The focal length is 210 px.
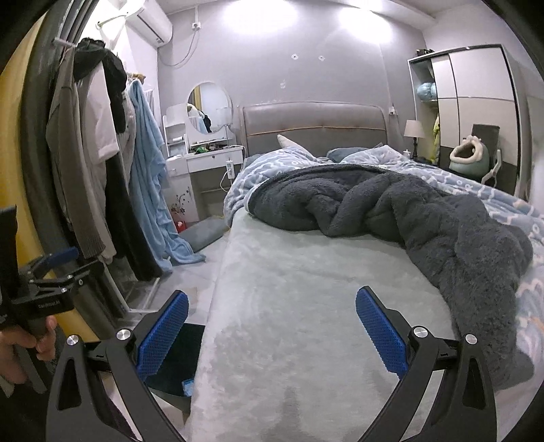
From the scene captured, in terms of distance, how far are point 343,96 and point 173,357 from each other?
2422mm

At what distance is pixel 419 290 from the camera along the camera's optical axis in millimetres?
295

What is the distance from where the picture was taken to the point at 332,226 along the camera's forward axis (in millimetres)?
530

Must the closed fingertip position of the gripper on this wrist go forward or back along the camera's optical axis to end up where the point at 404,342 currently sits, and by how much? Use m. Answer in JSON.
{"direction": "back", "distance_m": 0.070}

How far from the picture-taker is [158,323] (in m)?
0.075

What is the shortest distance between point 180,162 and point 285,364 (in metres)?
1.742

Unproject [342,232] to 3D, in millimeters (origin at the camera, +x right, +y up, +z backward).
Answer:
(185, -7, -521)

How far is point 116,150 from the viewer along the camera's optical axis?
19.75 inches

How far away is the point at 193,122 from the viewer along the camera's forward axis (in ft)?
5.680

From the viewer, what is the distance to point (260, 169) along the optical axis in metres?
1.153

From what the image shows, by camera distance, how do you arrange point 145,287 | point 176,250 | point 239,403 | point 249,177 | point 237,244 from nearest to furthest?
1. point 239,403
2. point 237,244
3. point 249,177
4. point 145,287
5. point 176,250

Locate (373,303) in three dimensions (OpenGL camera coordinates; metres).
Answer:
(0.050, -0.037, -0.090)

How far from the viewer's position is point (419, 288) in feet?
0.984

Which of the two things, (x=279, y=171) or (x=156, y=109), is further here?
(x=156, y=109)

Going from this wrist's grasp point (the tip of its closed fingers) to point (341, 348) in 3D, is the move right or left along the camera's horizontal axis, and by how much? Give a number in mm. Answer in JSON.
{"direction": "right", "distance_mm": 92}

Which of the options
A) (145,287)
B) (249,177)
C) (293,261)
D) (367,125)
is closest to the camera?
(293,261)

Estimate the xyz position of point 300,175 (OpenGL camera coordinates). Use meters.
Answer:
(0.090, 0.167, -0.633)

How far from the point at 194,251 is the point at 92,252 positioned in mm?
982

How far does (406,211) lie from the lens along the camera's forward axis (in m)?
0.374

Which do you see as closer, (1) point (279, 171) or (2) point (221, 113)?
(1) point (279, 171)

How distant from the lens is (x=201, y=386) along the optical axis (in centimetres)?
20.8

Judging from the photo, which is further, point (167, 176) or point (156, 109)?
point (156, 109)

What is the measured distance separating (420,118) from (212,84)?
2437 millimetres

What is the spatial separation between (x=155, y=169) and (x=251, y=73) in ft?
4.595

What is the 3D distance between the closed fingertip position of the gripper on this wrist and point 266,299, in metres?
0.237

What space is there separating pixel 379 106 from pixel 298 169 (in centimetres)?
197.9

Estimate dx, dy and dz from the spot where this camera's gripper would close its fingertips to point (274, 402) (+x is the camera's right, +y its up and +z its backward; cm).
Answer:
(0.2, -15.8, -4.5)
